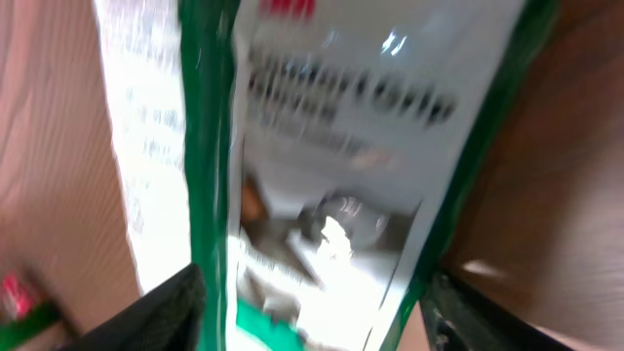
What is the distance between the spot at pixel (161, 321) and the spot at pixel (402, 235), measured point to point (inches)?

2.4 inches

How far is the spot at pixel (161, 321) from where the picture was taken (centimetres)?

6.8 centimetres

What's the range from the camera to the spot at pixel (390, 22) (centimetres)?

6.9 centimetres

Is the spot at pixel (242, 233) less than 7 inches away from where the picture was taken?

yes

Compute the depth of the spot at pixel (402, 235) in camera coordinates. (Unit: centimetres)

8.6 centimetres

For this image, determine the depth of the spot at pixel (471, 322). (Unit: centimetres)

6.6 centimetres

